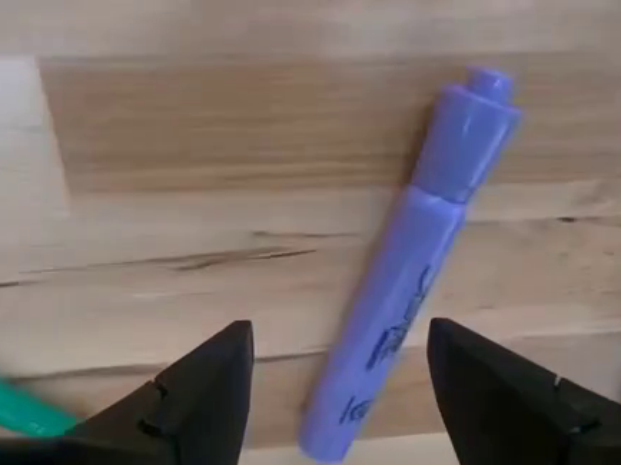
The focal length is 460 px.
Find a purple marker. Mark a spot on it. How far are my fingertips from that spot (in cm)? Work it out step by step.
Where the fingertips would meet: at (347, 336), depth ≈ 10.9 cm
Purple marker: at (409, 272), depth ≈ 12.5 cm
Forward = object depth − fingertip depth = 12.5 − 10.9 = 1.6 cm
Right of the fingertips ≈ 1.9 cm
Down from the fingertips ≈ -1.5 cm
Distance = √(forward² + right² + down²) = √(1.6² + 1.9² + (-1.5)²) = 2.9 cm
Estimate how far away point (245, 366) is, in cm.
9.4
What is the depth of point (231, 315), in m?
0.140
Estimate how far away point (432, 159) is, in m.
0.115
